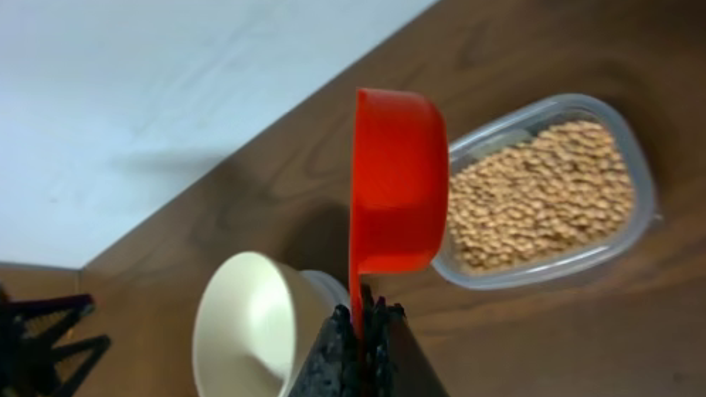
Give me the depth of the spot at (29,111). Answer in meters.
Around 0.578 m.
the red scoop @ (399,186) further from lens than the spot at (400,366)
Yep
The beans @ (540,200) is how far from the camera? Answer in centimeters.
I'd say 32.9 cm.
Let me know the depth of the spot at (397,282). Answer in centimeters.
It's about 46.7 cm away.
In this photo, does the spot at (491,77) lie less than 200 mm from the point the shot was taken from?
Nope
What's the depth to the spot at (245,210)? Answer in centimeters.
Approximately 67.6 cm.
